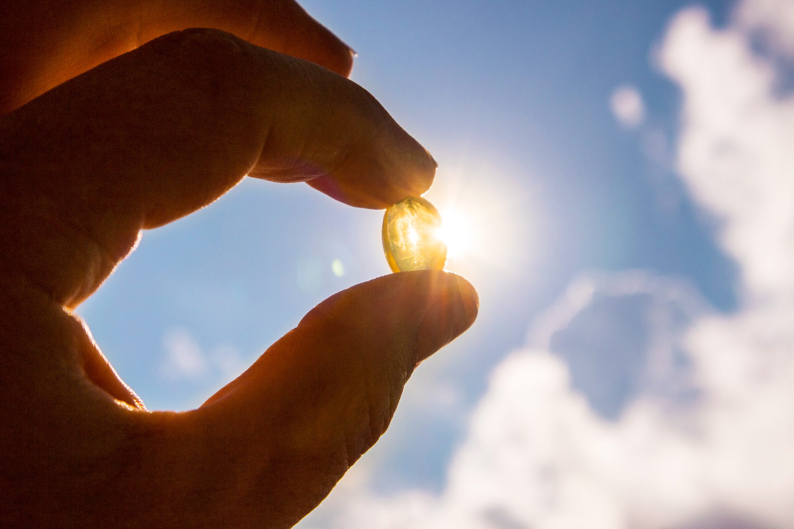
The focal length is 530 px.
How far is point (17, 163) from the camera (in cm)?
4.3
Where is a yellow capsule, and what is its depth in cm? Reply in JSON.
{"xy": [413, 236], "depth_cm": 8.8}
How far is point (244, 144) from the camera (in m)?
0.054
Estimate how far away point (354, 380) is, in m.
0.056
